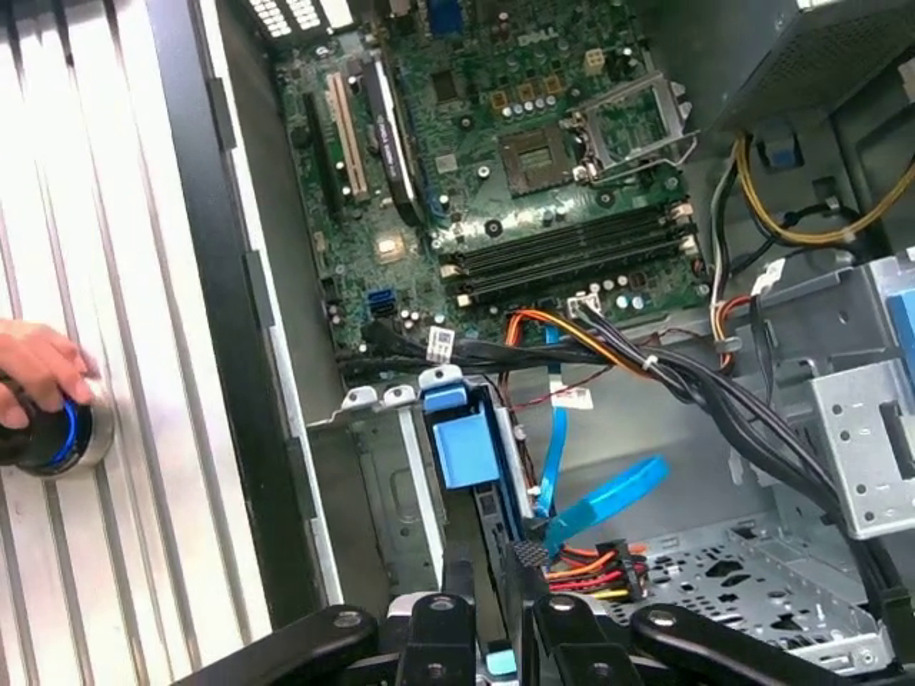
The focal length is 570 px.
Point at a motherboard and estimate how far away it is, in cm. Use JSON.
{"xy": [491, 149], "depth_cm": 37.6}
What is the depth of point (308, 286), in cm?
35.3
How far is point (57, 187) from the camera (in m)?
0.423
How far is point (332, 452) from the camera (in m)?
0.324
